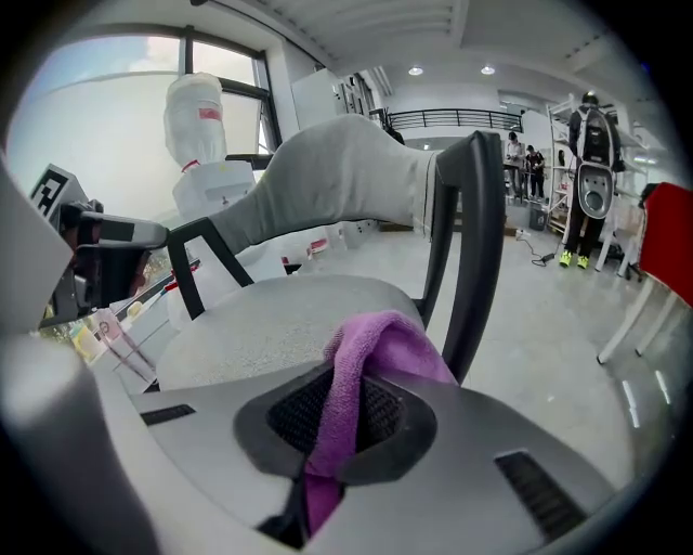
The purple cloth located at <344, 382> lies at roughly 90 mm from the camera.
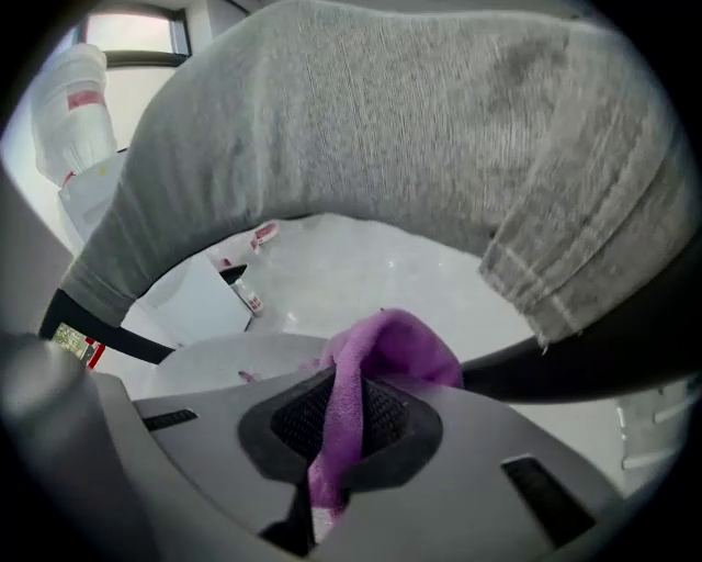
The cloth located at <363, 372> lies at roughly 98 mm from the camera.
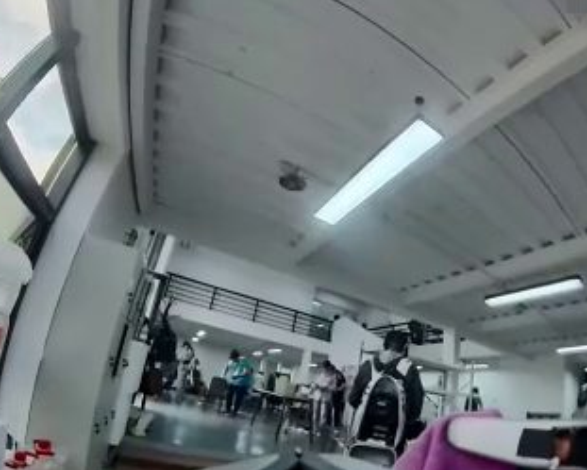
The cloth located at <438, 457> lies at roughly 154 mm from the camera.
